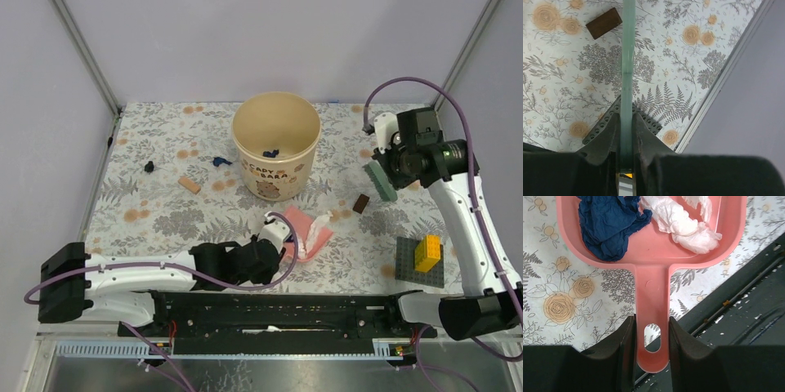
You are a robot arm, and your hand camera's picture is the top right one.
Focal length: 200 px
- Of the brush at column 627, row 62 and the dark brown block at column 604, row 23, which lies nearer to the camera?
= brush
- Test: the dark brown block at column 604, row 23 width greater than 5 cm?
= No.
- How long do you think the dark brown block at column 604, row 23 is in centimetres?
= 6.0
